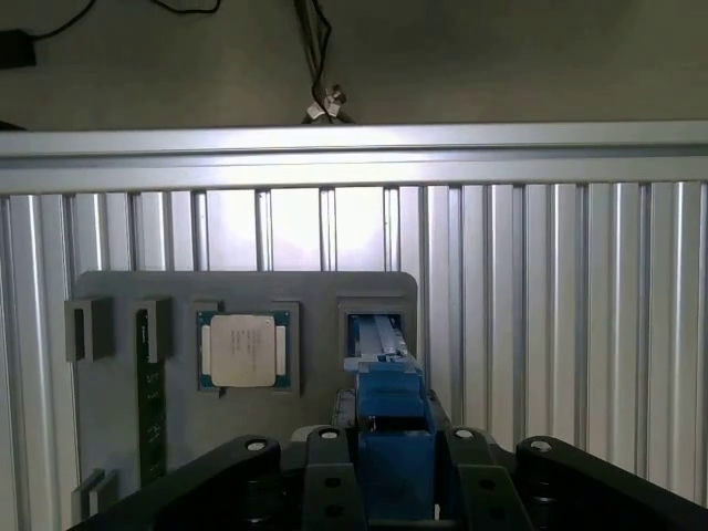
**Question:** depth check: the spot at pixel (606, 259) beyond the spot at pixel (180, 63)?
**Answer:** nope

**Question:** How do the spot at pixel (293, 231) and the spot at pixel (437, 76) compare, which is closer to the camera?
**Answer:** spot at pixel (293, 231)

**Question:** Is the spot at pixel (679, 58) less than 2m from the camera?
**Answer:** yep

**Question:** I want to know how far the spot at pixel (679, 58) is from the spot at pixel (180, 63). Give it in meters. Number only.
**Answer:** 1.244

